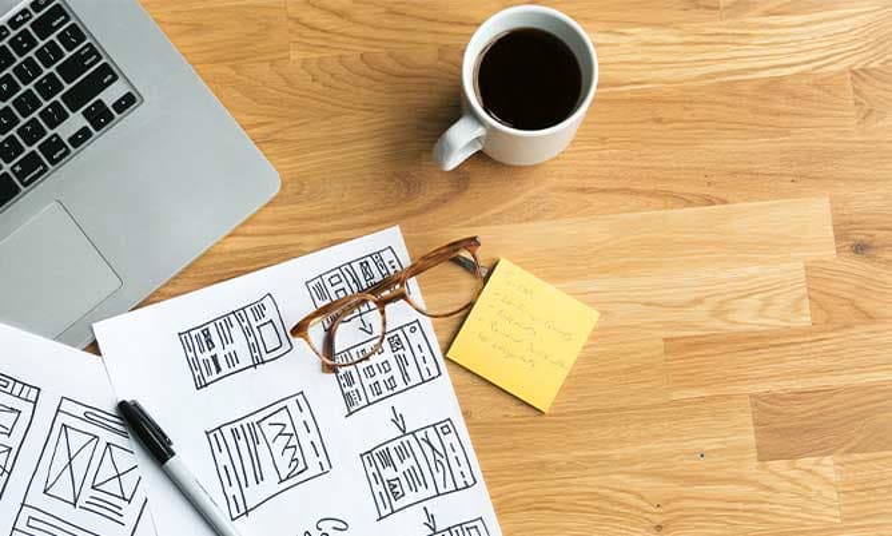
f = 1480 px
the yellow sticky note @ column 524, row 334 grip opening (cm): 7.8
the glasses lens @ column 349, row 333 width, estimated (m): 0.049
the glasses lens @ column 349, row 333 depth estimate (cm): 100.1
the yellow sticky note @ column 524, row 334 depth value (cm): 99.7
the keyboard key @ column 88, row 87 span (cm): 3.7
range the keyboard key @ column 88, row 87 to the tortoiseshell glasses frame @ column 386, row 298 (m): 0.239
